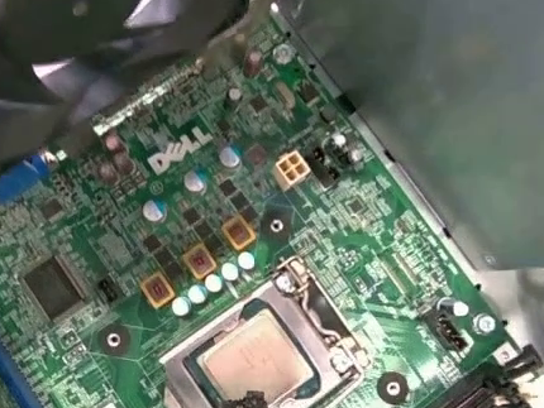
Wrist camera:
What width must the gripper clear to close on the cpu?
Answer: 3.2 cm.
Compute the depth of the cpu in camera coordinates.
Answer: 18.2 cm.
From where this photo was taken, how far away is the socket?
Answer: 18.1 cm.
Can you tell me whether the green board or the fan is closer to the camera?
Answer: The fan.
